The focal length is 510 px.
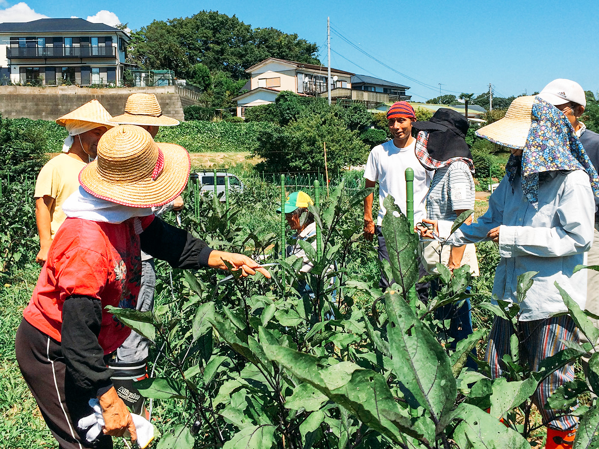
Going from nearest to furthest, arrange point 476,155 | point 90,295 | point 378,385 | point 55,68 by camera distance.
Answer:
1. point 378,385
2. point 90,295
3. point 476,155
4. point 55,68

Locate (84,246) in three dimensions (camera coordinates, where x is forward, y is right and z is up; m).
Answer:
(1.58, -0.67, -0.07)

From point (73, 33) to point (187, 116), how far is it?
19.5 metres

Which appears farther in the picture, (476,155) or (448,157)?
(476,155)

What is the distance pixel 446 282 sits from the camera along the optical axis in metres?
1.72

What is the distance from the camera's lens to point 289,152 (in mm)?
18109

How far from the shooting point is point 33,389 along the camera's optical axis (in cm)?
179

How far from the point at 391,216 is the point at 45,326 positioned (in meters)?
1.34

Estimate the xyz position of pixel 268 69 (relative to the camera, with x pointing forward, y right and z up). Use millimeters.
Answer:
(49594, -3002, 15220)

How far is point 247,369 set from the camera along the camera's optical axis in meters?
1.26

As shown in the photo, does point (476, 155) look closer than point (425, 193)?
No

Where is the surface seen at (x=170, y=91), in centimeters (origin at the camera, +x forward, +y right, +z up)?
(3516, -900, 927)

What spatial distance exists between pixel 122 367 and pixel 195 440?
138 cm

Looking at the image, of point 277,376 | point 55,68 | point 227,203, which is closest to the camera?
point 277,376

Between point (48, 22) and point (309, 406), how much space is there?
58.0m

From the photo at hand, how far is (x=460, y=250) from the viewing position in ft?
10.1

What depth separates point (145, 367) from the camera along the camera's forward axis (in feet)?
9.39

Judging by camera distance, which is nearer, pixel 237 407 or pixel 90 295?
pixel 237 407

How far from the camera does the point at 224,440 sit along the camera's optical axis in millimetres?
1525

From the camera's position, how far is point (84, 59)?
154 feet

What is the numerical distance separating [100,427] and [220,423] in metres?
0.39

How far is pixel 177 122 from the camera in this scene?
375cm

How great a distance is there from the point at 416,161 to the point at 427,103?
231 feet
